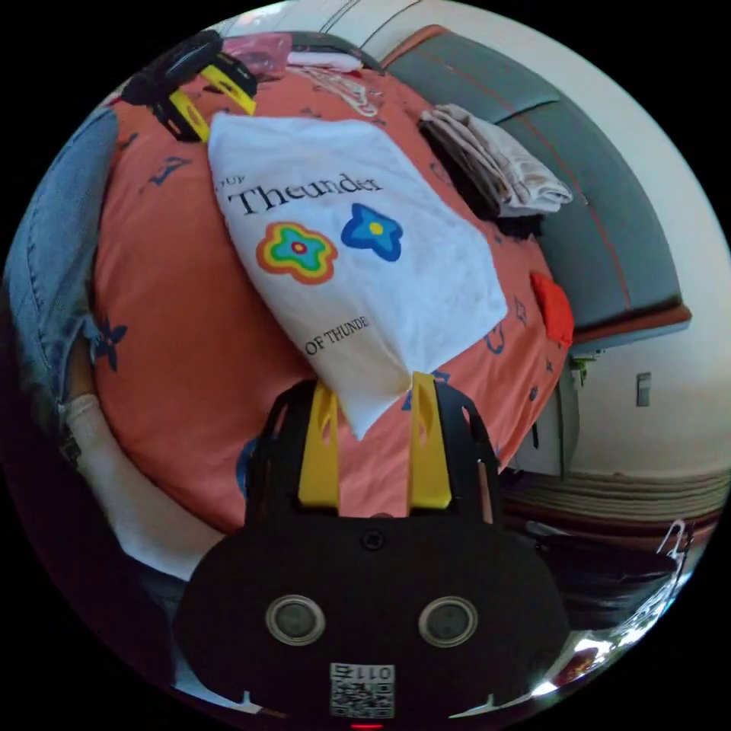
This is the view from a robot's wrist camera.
Q: Estimate the distance between the camera and the spot at pixel (217, 323). Measure in inches. Spell it out.
A: six inches
Q: Let me check the distance from the spot at pixel (469, 206) to the spot at pixel (511, 240). Measure in inches. Spell it out.
A: eight inches
Q: distance from camera to the spot at pixel (288, 261), in inches? Spell it out.
A: six inches
